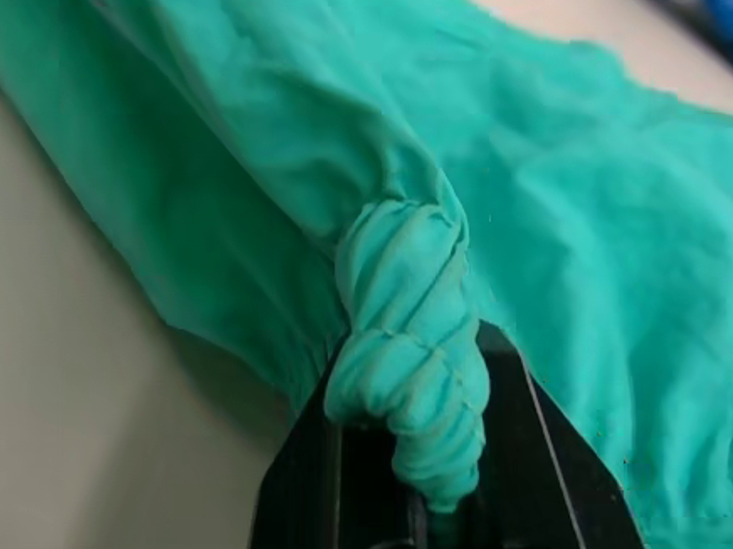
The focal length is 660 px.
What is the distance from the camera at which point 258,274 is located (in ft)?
0.378

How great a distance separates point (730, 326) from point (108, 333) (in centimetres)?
13.0

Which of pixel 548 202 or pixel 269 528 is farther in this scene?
pixel 548 202

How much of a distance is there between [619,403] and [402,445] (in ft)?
0.264

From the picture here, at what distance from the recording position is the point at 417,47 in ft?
0.741

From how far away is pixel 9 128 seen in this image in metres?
0.138

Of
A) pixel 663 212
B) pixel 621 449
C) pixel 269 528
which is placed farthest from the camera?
pixel 663 212

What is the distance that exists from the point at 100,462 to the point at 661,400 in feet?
0.339

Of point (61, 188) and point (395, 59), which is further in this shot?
point (395, 59)

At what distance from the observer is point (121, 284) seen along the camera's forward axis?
120mm

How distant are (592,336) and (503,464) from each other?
0.075m

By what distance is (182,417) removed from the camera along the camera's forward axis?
0.112 metres

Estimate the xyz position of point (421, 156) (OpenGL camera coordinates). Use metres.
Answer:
(0.006, 0.014, -0.078)

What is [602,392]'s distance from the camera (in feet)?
0.407

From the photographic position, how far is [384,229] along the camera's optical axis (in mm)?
70

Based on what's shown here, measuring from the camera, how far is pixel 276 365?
11.4cm

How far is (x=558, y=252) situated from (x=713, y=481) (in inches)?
2.14

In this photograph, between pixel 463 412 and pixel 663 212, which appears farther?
pixel 663 212

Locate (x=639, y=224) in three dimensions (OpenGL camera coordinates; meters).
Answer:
(0.069, 0.013, -0.165)

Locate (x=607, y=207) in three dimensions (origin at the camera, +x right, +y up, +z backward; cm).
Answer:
(6.1, 1.7, -16.6)

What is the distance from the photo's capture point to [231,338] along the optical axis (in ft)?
0.381

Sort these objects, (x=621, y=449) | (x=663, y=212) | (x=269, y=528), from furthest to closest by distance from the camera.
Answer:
1. (x=663, y=212)
2. (x=621, y=449)
3. (x=269, y=528)

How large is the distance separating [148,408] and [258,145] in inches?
1.94
